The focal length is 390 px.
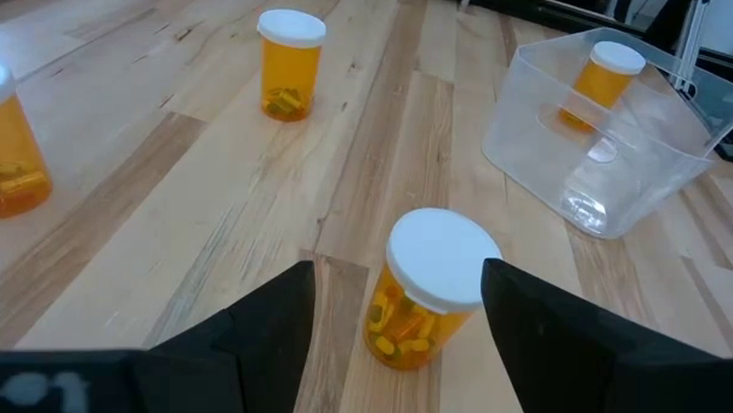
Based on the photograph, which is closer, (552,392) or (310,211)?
(552,392)

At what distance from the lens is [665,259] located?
0.286 metres

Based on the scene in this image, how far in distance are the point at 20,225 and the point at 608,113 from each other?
0.332m

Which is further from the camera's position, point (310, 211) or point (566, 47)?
point (566, 47)

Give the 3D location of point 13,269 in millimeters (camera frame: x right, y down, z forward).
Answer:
(-164, 29, 181)

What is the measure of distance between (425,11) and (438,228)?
1.586ft

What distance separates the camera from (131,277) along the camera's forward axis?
191 mm

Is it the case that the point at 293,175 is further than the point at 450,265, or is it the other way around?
the point at 293,175

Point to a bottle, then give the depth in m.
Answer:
[424,295], 0.142 m

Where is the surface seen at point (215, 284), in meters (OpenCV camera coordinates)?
(-0.076, 0.039, 0.198)

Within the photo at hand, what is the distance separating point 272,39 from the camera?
10.27 inches

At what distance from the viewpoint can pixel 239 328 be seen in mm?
68

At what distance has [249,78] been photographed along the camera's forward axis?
0.336 m

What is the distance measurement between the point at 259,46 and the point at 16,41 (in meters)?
0.184

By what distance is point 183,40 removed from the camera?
35.5cm

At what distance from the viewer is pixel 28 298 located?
0.174m

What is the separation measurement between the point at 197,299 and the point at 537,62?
0.998 feet

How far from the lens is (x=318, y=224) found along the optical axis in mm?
239
